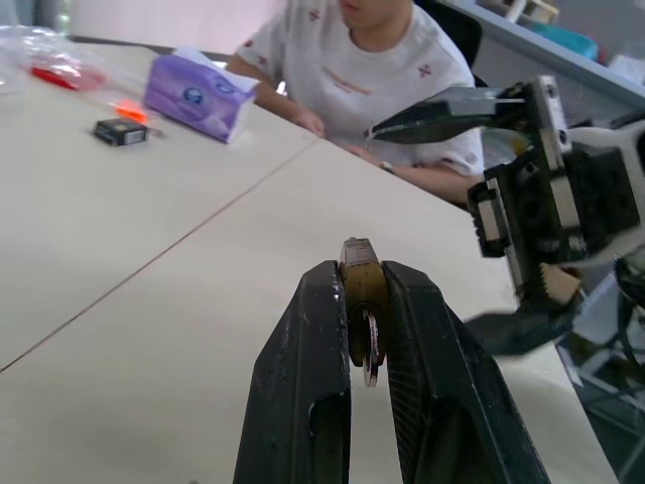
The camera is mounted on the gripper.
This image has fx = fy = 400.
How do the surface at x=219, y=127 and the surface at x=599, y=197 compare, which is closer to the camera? The surface at x=599, y=197.
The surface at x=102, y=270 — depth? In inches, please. Roughly 10.0 in.
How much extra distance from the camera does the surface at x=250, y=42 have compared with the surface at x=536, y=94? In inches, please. Roughly 29.7 in.
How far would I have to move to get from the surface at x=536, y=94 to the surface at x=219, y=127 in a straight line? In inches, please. Roughly 16.1 in.
